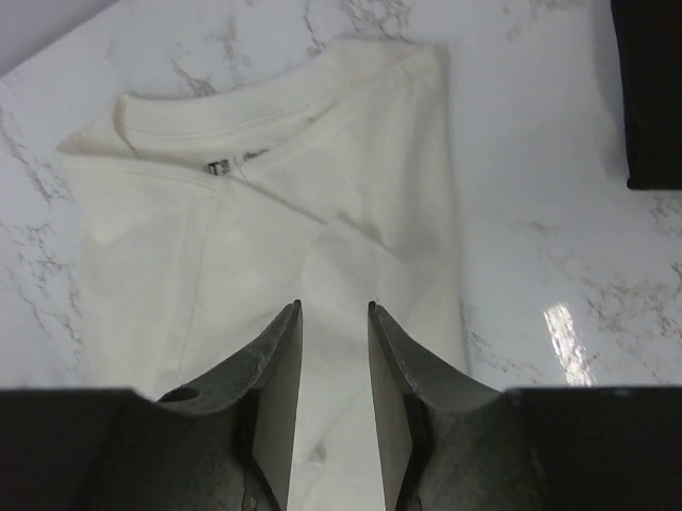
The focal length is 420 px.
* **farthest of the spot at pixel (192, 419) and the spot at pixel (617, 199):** spot at pixel (617, 199)
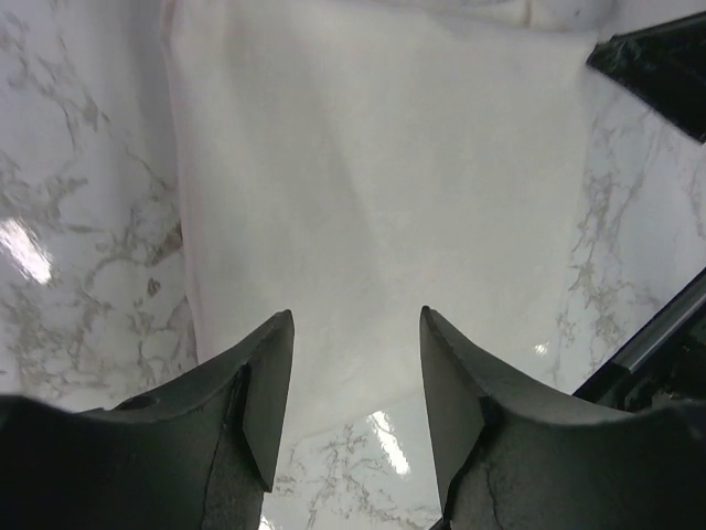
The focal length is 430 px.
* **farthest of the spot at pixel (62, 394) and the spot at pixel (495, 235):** spot at pixel (495, 235)
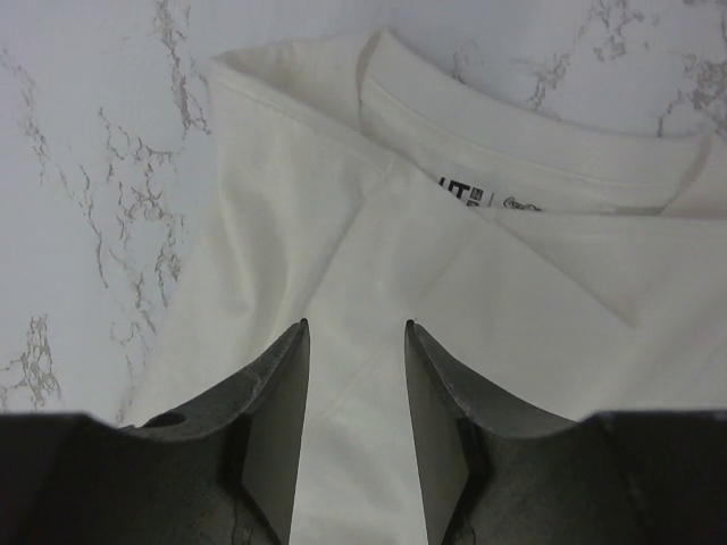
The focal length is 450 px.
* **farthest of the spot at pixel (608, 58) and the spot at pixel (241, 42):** spot at pixel (241, 42)
